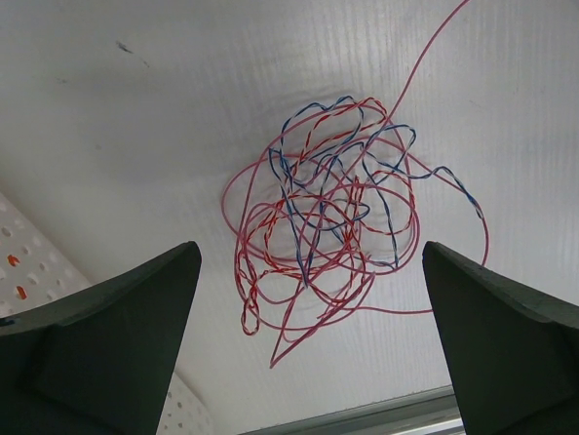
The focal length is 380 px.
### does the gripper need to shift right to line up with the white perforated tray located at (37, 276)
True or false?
false

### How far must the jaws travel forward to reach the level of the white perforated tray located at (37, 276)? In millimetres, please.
8 millimetres

